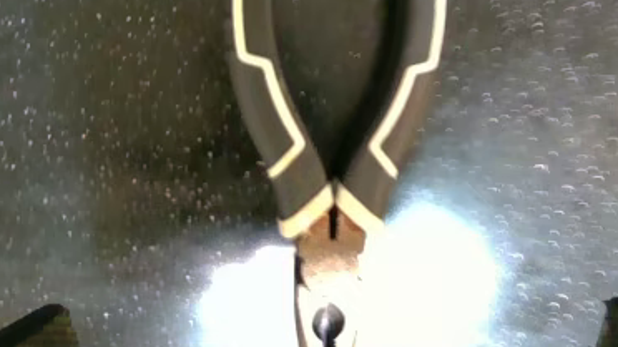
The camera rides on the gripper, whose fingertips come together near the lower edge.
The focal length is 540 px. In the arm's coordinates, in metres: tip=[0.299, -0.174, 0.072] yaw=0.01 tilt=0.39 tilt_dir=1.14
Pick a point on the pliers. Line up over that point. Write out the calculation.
Pliers: at (329, 210)
Going straight down, the gripper lands at: (300, 262)
Offset right in the image ≈ 0.007 m
Offset up in the image ≈ 0.013 m
Image right, in the arm's axes = (cos(yaw), sin(yaw)) = (cos(0.01), sin(0.01)) = (1.000, 0.010)
Image up, in the arm's axes = (-sin(yaw), cos(yaw)) = (-0.010, 1.000)
Move = offset right * image right + offset up * image up = 0.007 * (1.000, 0.010) + 0.013 * (-0.010, 1.000) = (0.007, 0.013) m
Target = tip + move = (0.299, -0.174) + (0.007, 0.013) = (0.306, -0.161) m
Length of the move = sqrt(0.007^2 + 0.013^2) = 0.015 m
Lined up already (within 0.02 m)? 0.015 < 0.02, so yes
